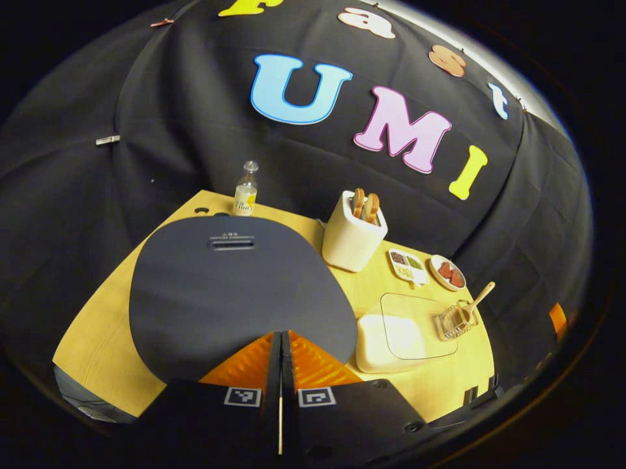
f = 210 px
the cream rice box @ (392, 335) distance from lens ... 0.390 m
the slot-shaped latch @ (232, 243) depth estimate ... 0.191 m
the white toaster @ (351, 237) camera distance ... 0.511 m
the dark rice cooker lid @ (229, 293) distance to camera ... 0.151 m
